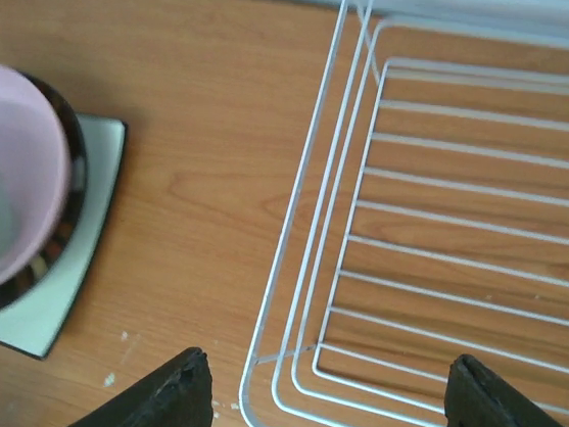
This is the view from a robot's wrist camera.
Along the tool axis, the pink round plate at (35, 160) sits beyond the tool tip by 25 cm.
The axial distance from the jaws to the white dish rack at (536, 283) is 19 cm.
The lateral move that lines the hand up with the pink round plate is 26 cm to the left.
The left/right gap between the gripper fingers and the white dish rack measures 16 cm to the right.
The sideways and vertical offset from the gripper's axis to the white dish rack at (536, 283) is 16 cm to the right and 11 cm down.
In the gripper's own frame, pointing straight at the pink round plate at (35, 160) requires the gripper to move down.
